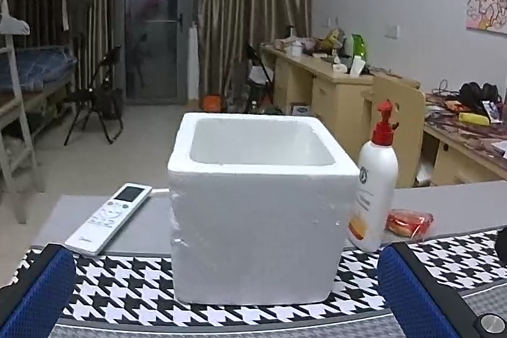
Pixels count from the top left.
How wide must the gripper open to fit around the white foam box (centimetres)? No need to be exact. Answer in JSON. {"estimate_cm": 16}
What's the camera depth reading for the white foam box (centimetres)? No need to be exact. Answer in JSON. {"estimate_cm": 31}
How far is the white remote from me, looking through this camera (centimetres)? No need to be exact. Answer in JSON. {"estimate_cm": 45}
